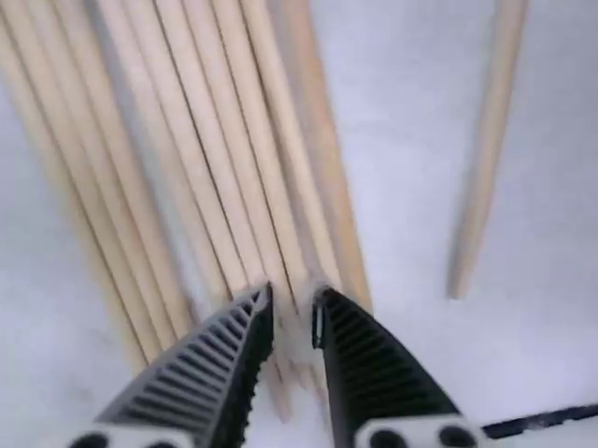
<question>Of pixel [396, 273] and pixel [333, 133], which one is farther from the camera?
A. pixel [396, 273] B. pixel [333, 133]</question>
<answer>A.</answer>
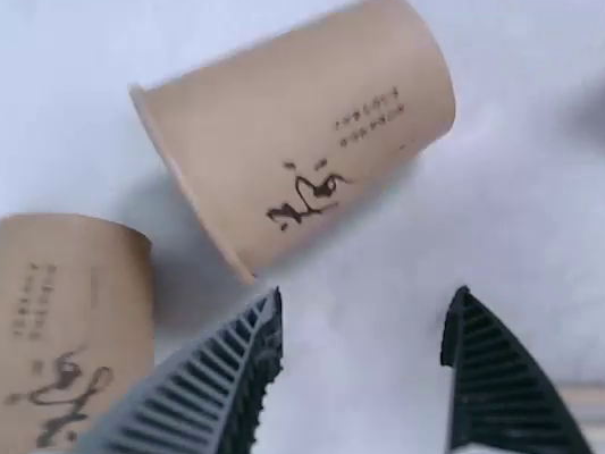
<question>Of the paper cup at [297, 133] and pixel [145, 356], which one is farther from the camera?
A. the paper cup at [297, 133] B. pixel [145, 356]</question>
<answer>B.</answer>
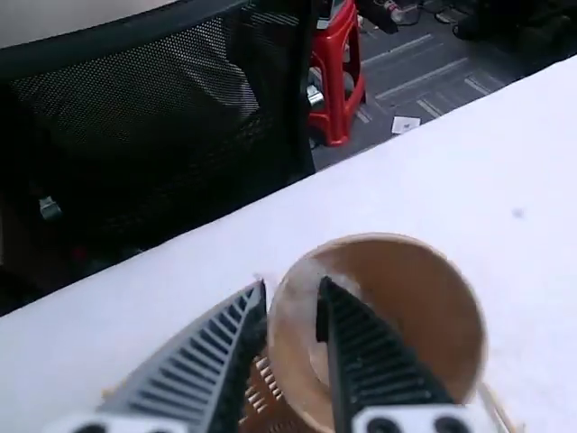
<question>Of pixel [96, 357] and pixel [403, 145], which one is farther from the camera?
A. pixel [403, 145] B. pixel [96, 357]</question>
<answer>A.</answer>
